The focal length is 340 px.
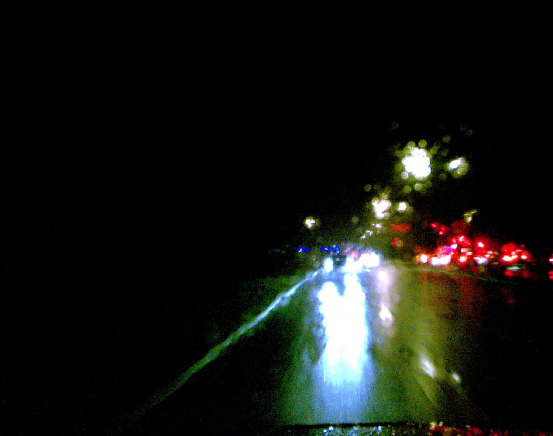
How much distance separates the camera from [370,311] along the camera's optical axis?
9333 millimetres

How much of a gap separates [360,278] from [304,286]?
6675 millimetres

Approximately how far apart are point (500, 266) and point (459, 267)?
3.50 metres

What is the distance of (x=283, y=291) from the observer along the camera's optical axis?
13.9 metres

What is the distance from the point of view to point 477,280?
17.2 m

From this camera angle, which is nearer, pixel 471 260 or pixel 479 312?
pixel 479 312

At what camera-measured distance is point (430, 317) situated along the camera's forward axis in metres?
7.92

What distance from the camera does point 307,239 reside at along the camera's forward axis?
6100 cm

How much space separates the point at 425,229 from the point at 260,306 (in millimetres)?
45663

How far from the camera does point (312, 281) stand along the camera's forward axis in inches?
836

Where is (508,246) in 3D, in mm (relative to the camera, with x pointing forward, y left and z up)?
(49878, -38177, -4358)

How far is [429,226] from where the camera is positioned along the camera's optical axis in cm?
5818

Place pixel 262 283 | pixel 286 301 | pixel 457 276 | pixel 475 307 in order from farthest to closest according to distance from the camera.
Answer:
pixel 457 276
pixel 262 283
pixel 286 301
pixel 475 307

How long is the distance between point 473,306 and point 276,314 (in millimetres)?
5962

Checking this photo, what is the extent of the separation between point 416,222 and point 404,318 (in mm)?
45453

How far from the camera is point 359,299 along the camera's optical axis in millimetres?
12129

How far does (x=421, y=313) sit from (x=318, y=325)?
3.00 m

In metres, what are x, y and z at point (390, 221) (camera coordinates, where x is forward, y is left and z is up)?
(50.86, -17.76, -0.37)

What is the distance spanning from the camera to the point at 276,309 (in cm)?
1058

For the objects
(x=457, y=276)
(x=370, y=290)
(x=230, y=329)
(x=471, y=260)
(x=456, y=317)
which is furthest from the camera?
(x=471, y=260)

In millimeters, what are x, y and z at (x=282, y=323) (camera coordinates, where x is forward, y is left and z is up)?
(8401, -143, -2651)

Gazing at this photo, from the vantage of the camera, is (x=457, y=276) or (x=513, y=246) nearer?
(x=457, y=276)

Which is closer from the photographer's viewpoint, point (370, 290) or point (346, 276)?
point (370, 290)
